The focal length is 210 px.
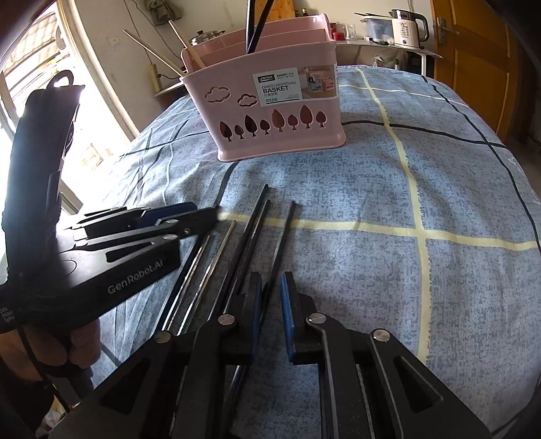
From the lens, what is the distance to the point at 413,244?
114 millimetres

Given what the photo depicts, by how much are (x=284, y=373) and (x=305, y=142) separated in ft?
0.65

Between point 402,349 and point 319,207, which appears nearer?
point 402,349

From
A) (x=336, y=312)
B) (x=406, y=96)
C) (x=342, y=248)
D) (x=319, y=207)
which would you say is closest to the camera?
(x=336, y=312)

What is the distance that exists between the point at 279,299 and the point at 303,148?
0.15 m

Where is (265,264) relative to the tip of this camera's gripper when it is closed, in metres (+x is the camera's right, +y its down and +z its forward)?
(-0.003, -0.011, 0.008)

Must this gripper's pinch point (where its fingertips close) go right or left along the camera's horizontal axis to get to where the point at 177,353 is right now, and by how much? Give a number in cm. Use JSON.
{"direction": "left", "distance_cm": 3.5}

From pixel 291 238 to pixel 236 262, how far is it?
4.2 centimetres

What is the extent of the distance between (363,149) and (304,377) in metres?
0.19

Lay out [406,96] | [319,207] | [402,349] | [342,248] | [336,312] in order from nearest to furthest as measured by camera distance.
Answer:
[402,349], [336,312], [342,248], [319,207], [406,96]

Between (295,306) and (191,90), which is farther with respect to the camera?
(191,90)

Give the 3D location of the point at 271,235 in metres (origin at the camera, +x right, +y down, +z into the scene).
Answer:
(0.002, 0.006, 0.150)

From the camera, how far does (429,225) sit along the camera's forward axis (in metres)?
0.12

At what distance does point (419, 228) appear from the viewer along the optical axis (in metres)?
0.12

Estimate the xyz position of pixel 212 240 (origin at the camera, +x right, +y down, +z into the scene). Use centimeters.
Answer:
(-4.5, 1.1, 16.0)

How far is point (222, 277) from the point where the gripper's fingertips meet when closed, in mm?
35

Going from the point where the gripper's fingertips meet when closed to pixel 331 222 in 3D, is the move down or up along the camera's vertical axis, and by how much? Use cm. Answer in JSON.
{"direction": "up", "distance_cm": 4.0}

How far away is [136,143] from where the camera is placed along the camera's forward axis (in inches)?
15.18

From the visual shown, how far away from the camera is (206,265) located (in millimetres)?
148

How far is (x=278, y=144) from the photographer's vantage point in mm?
203

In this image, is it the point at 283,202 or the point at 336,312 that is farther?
the point at 283,202

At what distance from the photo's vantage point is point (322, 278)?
12.2 centimetres

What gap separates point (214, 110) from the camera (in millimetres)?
177

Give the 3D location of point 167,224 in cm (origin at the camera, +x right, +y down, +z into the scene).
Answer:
(-6.5, -0.1, 12.2)

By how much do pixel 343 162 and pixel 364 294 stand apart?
11.9 cm

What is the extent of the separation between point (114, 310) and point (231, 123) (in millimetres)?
217

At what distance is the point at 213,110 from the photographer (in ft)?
0.58
